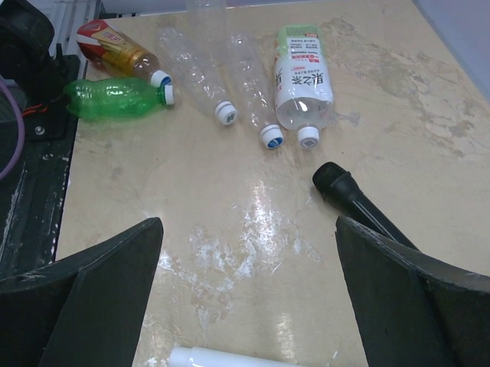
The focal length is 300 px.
please estimate depth for the black mic
Answer in millimetres. Return JSON.
=> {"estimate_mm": 384}
Width across the cap at column 271, row 134, please. Answer in millimetres. Return JSON.
=> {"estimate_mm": 29}
Measure the width of the bottle at column 303, row 89 from the image. Answer in millimetres. Return JSON.
=> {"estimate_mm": 78}
How far away does the bottle at column 303, row 89 sit from the point where this was shot (millimetres)? Return JSON.
=> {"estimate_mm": 428}
Along the viewing direction, how far away is the cap at column 271, row 134 (millimetres)? Return JSON.
=> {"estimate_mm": 440}
